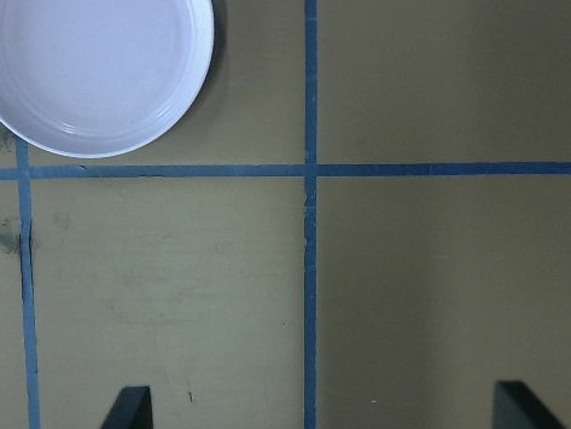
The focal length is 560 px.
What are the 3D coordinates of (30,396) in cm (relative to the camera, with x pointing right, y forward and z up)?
(-22.1, 48.8, -15.8)

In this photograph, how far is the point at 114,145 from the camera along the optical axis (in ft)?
1.449

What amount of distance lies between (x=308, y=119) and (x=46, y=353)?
0.985 feet

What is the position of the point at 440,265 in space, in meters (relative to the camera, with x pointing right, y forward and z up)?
(0.128, 0.466, -0.042)

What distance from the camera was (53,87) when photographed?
0.449 m

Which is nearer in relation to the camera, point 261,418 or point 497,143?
point 497,143

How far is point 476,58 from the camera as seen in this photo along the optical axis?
0.443 m

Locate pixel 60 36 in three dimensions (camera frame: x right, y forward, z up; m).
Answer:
(-0.182, 0.444, 0.144)

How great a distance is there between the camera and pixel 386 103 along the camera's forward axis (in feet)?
1.474

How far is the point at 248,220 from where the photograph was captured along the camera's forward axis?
46.4 cm

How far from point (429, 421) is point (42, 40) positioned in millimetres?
451

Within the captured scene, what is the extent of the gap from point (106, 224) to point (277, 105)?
0.173 meters

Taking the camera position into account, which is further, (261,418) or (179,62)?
(261,418)

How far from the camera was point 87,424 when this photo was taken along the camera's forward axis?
0.490 m

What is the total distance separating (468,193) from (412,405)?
185 mm

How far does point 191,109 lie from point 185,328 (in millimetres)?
184

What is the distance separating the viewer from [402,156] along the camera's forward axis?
45.5cm

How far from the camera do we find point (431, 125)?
451mm

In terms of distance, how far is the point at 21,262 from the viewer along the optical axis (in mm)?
473

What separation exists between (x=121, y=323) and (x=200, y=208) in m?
0.121
